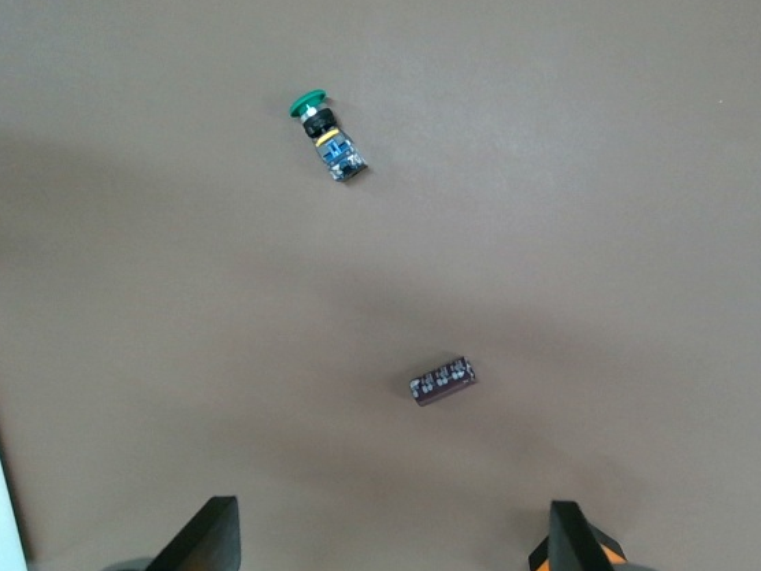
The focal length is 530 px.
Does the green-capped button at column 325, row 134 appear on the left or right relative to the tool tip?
Left

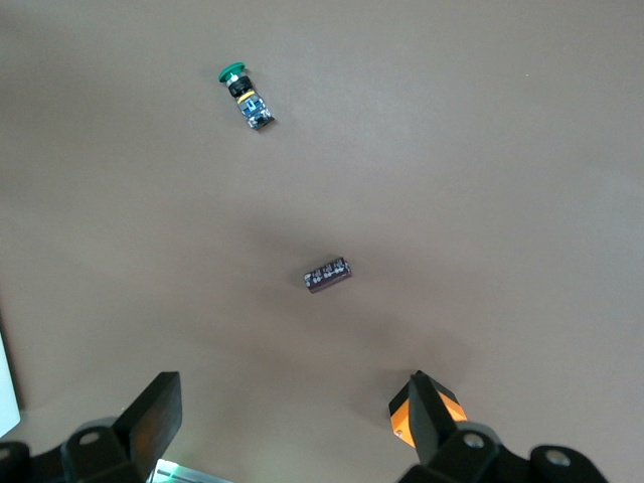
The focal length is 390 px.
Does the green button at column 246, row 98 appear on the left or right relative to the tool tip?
Left

